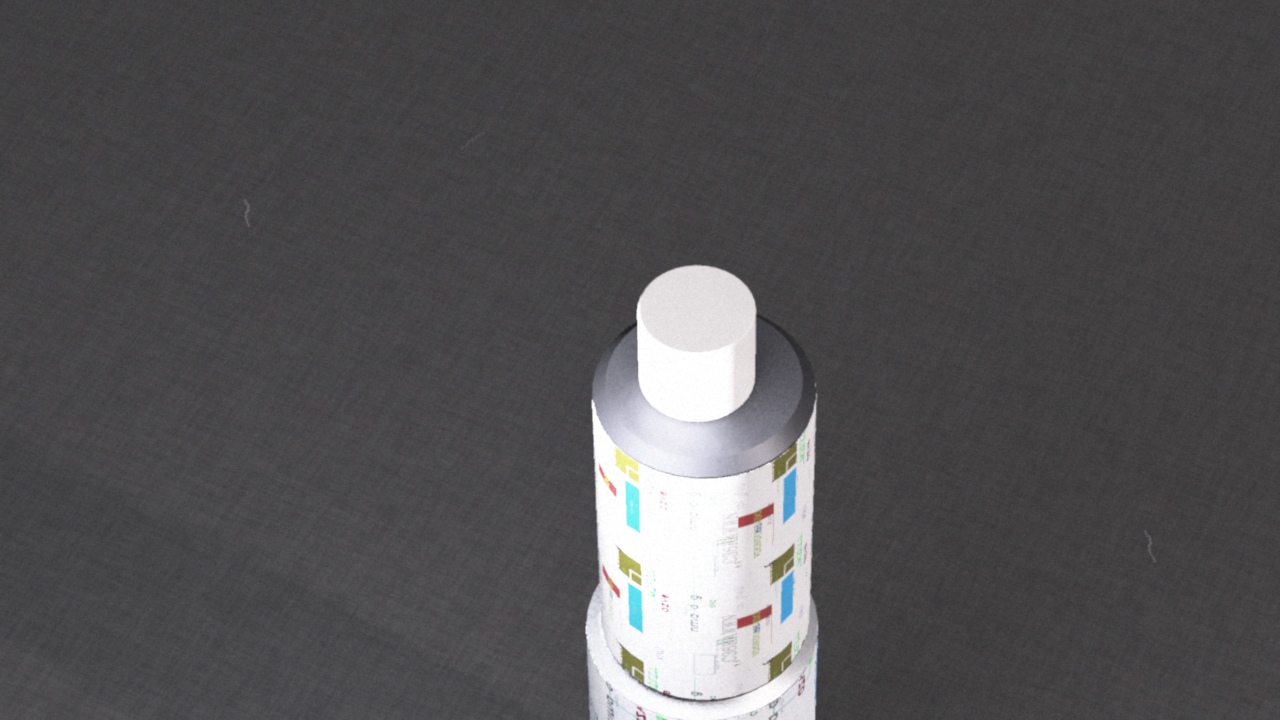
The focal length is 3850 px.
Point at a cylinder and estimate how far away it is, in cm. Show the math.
Location: (696, 343)
Opposite edges: (697, 266), (697, 420)
Span in the image = 420 − 266 = 154 px
Real span ≈ 4.5 cm
Distance = focal length × real span ÷ span in the image = 3850 × 4.5 ÷ 154 = 112.5 cm
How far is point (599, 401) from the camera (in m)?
1.13
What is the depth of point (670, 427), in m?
1.12
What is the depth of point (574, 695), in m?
1.43
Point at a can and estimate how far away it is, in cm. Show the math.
Location: (706, 525)
Opposite edges: (597, 512), (812, 504)
Span in the image = √((812 − 597)² + (512 − 504)²) = 215 px
Real span ≈ 6.5 cm
Distance = focal length × real span ÷ span in the image = 3850 × 6.5 ÷ 215 = 116.4 cm
